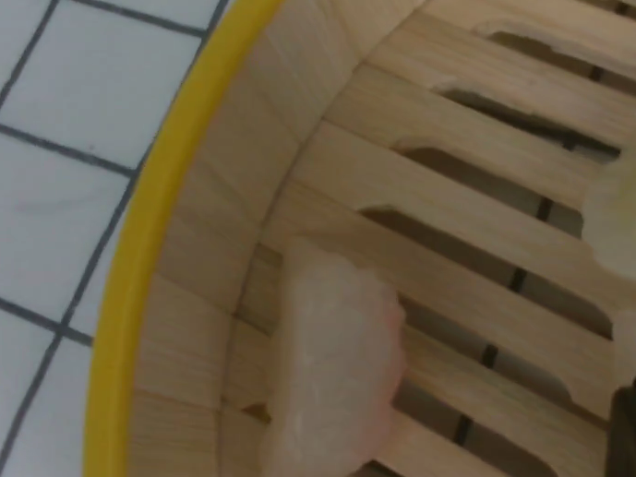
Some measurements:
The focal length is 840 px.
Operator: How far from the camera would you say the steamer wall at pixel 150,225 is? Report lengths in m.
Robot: 0.128 meters.
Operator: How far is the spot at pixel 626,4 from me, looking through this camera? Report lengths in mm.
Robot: 152 millimeters.
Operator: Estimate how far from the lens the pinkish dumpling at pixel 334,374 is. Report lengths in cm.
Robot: 13.8 centimeters.
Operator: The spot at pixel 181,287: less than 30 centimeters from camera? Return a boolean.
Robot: True
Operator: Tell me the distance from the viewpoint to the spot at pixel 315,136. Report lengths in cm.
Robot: 15.9 centimeters.
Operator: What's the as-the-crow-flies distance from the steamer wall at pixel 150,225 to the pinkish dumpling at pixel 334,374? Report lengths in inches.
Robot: 1.5 inches.
